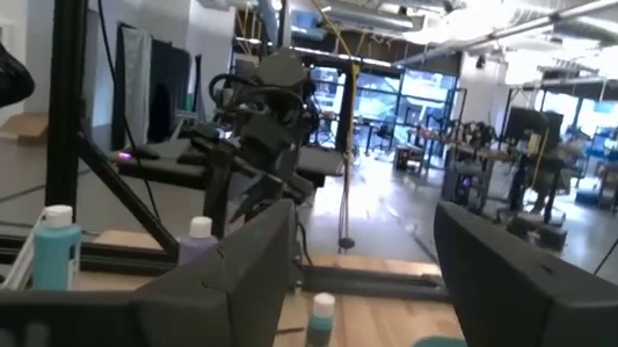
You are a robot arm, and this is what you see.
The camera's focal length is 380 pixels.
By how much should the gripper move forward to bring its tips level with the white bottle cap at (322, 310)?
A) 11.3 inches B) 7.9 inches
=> A
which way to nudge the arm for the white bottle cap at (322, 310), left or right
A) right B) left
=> B
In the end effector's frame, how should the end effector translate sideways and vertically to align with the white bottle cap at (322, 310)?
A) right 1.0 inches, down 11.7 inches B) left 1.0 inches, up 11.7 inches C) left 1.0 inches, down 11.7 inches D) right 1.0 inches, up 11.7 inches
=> C
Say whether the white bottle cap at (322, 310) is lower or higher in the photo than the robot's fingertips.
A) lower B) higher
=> A
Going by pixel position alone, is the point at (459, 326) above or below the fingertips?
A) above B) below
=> B
